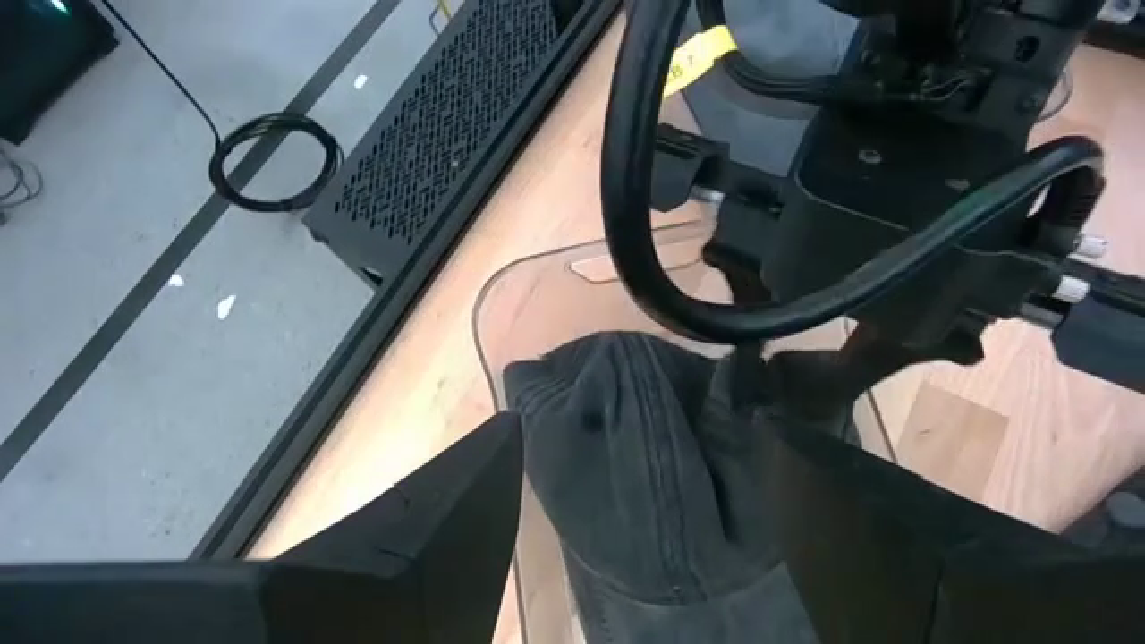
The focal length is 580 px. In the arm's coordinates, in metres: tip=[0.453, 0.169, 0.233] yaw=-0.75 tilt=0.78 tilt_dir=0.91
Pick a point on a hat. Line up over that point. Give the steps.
Hat: at (625, 467)
Spot straight below the gripper: (634, 519)
Offset right in the picture ≈ -0.003 m
Offset up in the picture ≈ 0.021 m
Picture right, in the arm's axes = (cos(yaw), sin(yaw)) = (cos(-0.75), sin(-0.75)) = (0.732, -0.682)
Picture up, in the arm's axes = (-sin(yaw), cos(yaw)) = (0.682, 0.732)
Move = offset right × picture right + offset up × picture up = -0.003 × (0.732, -0.682) + 0.021 × (0.682, 0.732) = (0.012, 0.017) m
Goal = tip + move = (0.453, 0.169) + (0.012, 0.017) = (0.465, 0.186) m
Length of the move = √(0.012² + 0.017²) = 0.021 m
Lined up already (within 0.02 m)? 0.021 ≥ 0.02, so no
